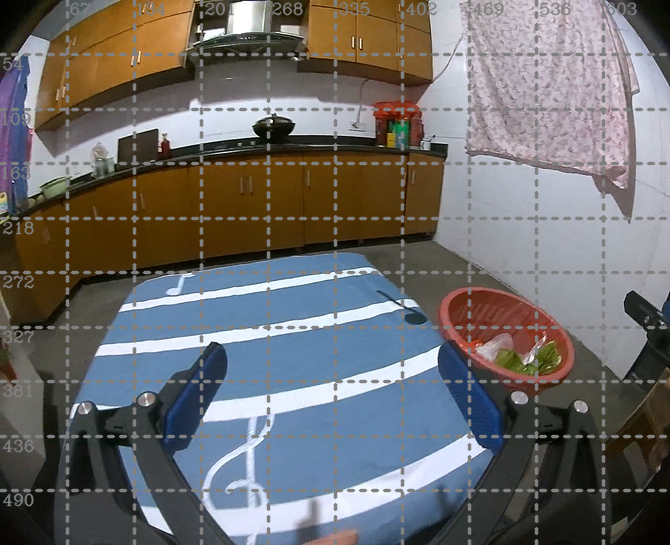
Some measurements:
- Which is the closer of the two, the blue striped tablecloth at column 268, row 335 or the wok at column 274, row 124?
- the blue striped tablecloth
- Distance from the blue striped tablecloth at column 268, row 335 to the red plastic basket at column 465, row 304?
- approx. 0.379 m
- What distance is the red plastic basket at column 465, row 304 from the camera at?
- approx. 0.472 m
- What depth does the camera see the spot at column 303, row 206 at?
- approx. 1.682 m
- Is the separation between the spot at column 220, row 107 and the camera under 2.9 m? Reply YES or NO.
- YES
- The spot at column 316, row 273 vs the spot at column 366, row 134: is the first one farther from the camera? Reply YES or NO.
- NO
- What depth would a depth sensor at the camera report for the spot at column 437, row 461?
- approx. 0.182 m
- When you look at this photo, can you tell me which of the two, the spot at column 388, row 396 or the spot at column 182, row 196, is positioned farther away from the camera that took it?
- the spot at column 182, row 196
